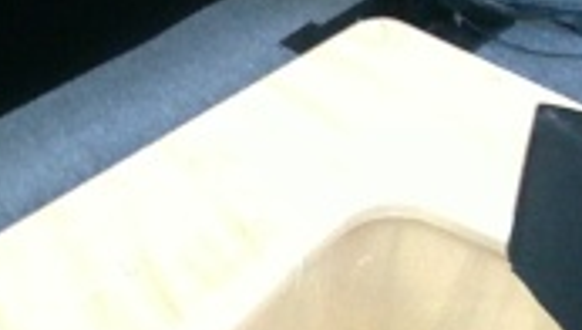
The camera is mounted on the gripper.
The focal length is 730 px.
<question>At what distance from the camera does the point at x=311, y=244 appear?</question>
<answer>8.6 in</answer>
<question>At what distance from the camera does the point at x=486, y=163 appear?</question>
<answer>17.3 in</answer>
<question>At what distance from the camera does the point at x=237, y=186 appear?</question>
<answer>17.6 in</answer>
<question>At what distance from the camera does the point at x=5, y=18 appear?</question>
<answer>45.2 in</answer>
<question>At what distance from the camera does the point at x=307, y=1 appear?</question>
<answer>61.3 in</answer>
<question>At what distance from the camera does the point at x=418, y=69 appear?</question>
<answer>20.1 in</answer>
